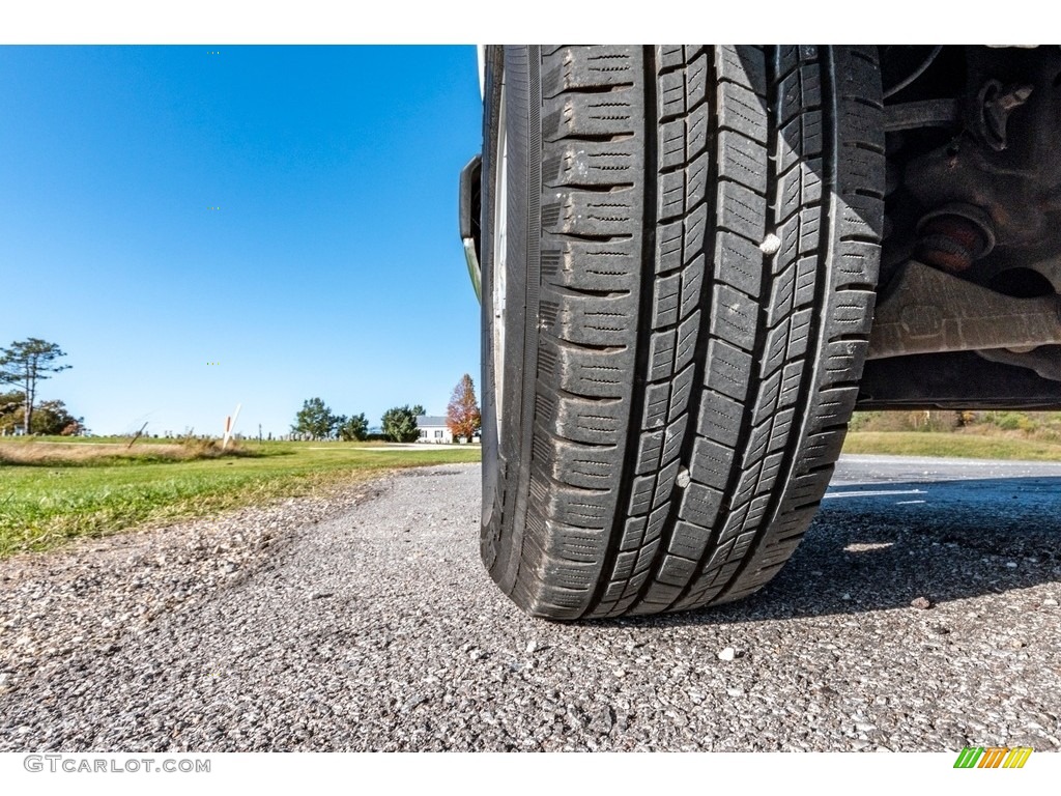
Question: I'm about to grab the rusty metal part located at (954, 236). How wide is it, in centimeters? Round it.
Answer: 7 cm.

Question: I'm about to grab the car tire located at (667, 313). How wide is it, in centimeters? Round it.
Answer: 26 cm.

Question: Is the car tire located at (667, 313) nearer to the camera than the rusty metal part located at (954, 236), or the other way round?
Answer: The car tire.

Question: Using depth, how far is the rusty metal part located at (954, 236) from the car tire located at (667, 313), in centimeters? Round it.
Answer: 34 cm.

